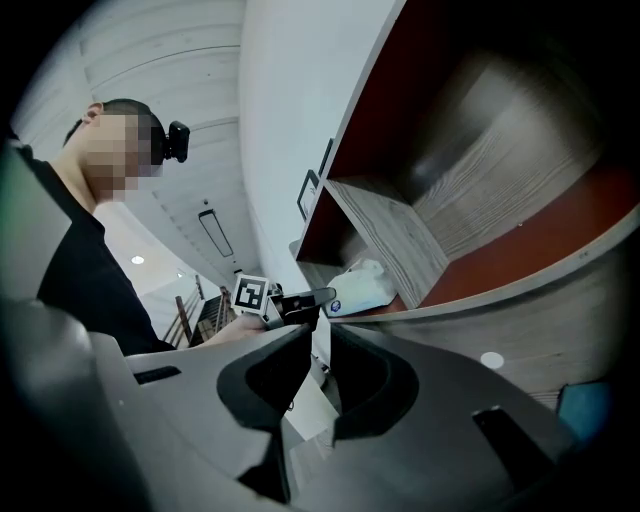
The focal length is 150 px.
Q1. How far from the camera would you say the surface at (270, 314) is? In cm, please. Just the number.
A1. 24.0

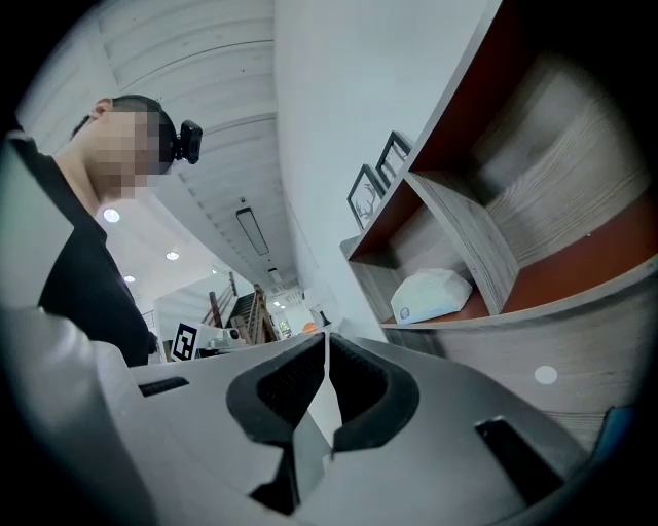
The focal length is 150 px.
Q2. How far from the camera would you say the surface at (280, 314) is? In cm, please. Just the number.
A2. 488.2

